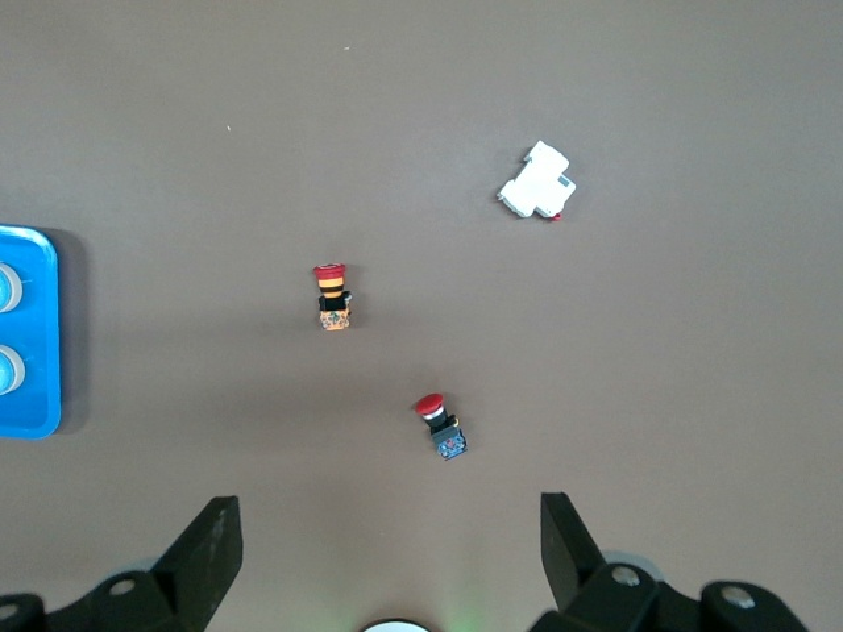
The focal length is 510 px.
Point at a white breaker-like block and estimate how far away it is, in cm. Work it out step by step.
Location: (540, 190)
Edge pixels: (520, 215), (563, 157)
Span in the image = sqrt((563 - 520)^2 + (215 - 157)^2) = 72 px
Actual span ≈ 8.0 cm
Depth = focal length * actual span / span in the image = 510 * 8.0 / 72 = 56.7 cm
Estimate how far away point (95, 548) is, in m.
0.697
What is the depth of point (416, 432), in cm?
66.5
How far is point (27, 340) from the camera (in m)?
0.645
